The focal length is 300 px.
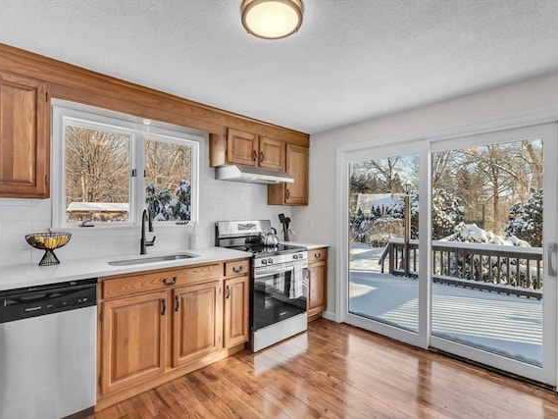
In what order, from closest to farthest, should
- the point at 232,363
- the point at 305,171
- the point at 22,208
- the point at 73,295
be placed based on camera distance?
the point at 73,295 < the point at 22,208 < the point at 232,363 < the point at 305,171

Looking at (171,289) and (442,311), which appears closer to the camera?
(171,289)

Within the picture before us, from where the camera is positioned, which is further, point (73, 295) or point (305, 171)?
point (305, 171)

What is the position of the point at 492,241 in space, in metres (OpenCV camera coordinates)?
(1.86, 0.28, 2.68)

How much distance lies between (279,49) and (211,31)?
1.43 feet

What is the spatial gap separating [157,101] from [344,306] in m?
3.02

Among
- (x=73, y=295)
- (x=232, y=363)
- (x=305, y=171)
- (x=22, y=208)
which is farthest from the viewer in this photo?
(x=305, y=171)

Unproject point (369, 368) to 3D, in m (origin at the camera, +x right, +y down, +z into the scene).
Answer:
(0.77, 1.37, 2.61)

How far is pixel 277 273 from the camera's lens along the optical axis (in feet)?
10.1

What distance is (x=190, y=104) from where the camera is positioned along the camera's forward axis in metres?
2.80

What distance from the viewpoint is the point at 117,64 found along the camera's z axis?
208cm

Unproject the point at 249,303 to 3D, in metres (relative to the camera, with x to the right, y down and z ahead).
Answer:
(-0.29, 0.92, 2.91)

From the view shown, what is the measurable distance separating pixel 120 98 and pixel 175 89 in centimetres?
44

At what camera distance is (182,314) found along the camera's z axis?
2.41 m

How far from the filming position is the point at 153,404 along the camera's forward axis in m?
2.08

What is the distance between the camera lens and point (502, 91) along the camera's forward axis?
253 cm

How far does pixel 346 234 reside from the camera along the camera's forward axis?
3.70 m

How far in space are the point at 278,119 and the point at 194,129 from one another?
38.3 inches

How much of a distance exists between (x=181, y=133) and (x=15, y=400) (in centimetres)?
245

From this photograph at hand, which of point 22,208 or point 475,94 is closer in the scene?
point 22,208

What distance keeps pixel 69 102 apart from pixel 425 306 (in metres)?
3.63

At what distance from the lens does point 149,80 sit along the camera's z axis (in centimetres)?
236

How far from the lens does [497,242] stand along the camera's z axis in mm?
2655
